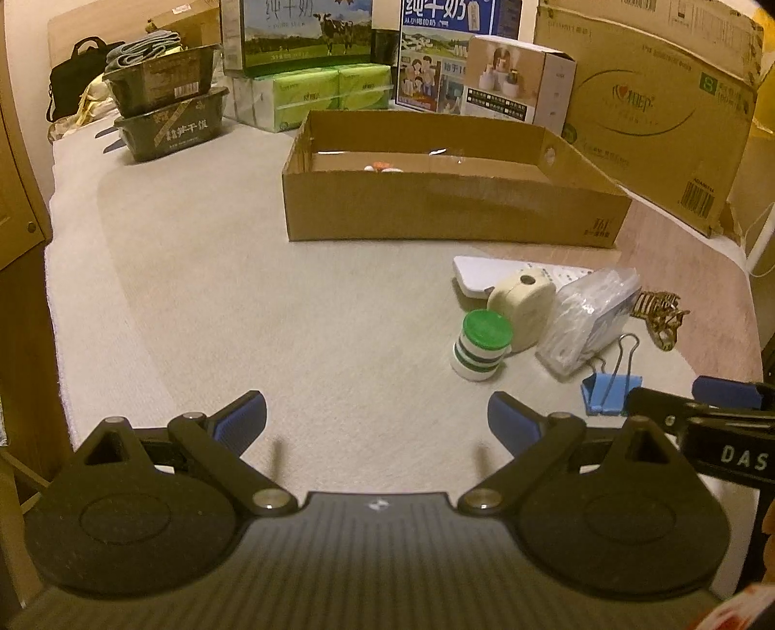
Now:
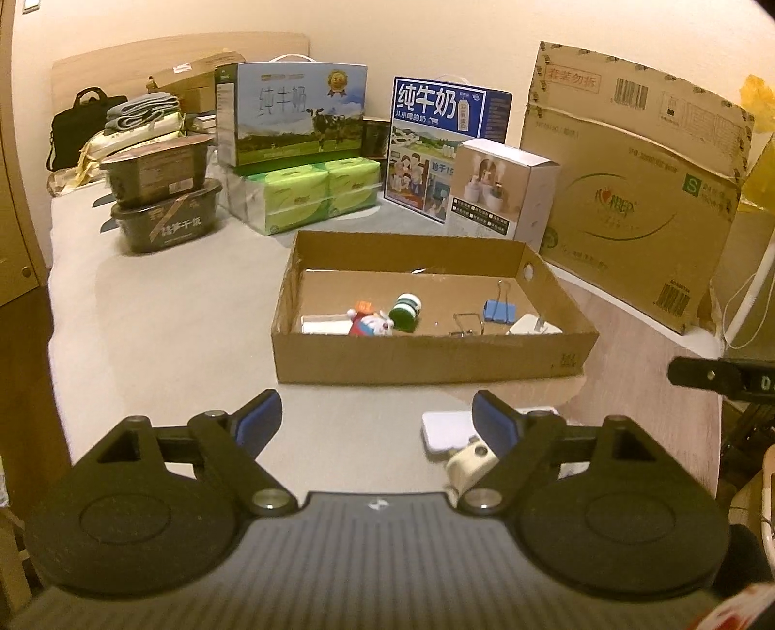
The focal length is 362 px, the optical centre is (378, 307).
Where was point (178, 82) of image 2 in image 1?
[178, 21]
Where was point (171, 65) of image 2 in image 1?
[170, 8]
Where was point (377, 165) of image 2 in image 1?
[387, 68]
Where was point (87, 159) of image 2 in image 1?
[88, 99]
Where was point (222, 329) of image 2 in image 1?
[228, 203]
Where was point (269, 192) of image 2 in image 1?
[278, 87]
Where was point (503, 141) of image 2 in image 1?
[515, 38]
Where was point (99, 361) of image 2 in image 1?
[95, 249]
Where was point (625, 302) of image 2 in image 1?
[648, 200]
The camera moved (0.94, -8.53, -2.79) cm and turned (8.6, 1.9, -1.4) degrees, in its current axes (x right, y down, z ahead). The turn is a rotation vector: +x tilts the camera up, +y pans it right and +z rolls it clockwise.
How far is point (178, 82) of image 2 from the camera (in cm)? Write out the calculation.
Match in image 1: (178, 21)
Lens distortion: too large to triangulate
Depth ≈ 102.1 cm
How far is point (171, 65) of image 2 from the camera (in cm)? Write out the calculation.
Match in image 1: (170, 8)
Lens distortion: too large to triangulate
Depth ≈ 108.4 cm
